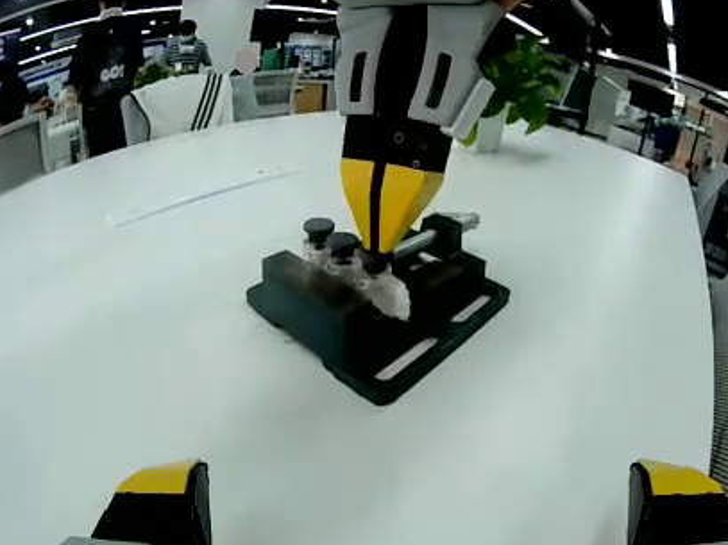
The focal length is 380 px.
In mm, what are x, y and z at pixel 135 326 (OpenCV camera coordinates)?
(-167, 34, 236)

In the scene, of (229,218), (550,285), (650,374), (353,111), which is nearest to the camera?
(353,111)

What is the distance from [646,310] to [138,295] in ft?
1.449

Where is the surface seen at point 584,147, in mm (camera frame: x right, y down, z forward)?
(804, -494, 1200)

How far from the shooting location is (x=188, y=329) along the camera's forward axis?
23.7 centimetres

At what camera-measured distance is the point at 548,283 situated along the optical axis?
306mm

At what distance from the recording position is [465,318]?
248 mm

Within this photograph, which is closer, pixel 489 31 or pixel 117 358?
pixel 489 31

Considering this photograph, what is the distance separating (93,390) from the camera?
18.2cm

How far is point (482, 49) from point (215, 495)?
22.6 centimetres

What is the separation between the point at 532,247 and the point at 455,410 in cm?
24.4

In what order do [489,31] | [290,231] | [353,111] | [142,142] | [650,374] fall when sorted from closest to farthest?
[489,31] < [353,111] < [650,374] < [290,231] < [142,142]

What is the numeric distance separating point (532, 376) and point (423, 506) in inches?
4.38

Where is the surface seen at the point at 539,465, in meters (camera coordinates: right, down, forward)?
(0.083, 0.093, 0.152)

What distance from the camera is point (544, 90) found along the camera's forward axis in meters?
0.688

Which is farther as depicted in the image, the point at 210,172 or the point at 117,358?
the point at 210,172

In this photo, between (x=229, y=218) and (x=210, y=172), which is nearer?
(x=229, y=218)

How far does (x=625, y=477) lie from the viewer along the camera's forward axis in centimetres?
13.8

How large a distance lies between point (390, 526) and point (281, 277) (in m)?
0.147

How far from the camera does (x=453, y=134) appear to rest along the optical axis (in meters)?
0.156

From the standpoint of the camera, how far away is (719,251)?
6.121 feet

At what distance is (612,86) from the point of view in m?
4.059

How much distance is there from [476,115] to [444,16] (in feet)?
0.161
